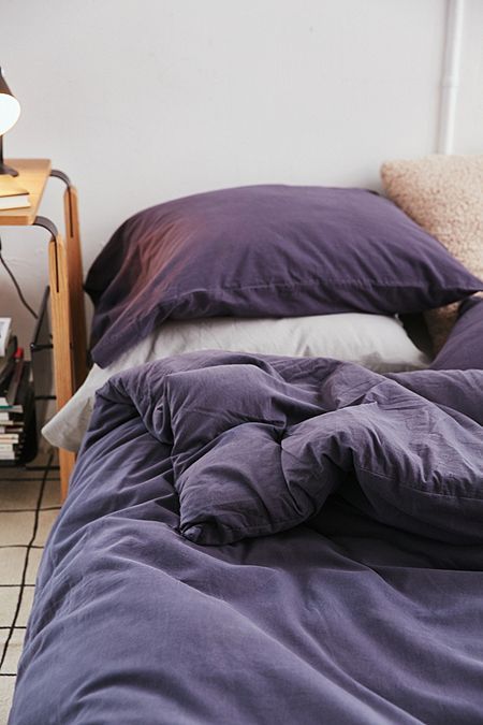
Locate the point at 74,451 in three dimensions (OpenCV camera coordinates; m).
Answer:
(-0.31, 0.17, 1.81)

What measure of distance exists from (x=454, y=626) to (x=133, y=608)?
1.17 feet

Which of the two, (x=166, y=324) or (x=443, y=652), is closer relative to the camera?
(x=443, y=652)

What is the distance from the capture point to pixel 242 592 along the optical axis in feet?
3.60

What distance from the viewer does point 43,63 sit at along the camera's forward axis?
2.14 metres

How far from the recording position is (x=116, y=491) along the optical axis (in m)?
1.33

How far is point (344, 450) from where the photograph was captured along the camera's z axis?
3.84 ft

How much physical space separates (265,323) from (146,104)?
2.30ft

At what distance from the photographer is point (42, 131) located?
218 centimetres

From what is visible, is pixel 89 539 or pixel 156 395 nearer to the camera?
pixel 89 539

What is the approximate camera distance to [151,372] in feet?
4.91

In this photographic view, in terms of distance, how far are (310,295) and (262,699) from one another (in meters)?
0.98

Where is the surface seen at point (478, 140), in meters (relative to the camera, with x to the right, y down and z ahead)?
(0.56, -0.53, 2.30)

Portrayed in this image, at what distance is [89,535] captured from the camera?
4.07 ft

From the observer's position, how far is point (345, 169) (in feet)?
7.48

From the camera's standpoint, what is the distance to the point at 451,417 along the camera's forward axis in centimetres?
132

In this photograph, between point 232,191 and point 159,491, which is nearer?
point 159,491

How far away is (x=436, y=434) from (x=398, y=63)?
4.04 ft

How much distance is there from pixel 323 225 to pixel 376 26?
2.04 ft

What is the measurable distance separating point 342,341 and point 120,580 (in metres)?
0.80

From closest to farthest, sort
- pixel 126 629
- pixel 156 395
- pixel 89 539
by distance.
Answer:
1. pixel 126 629
2. pixel 89 539
3. pixel 156 395

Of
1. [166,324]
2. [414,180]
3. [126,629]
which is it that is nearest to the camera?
[126,629]

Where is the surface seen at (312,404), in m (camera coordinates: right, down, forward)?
(0.10, 0.06, 1.40)
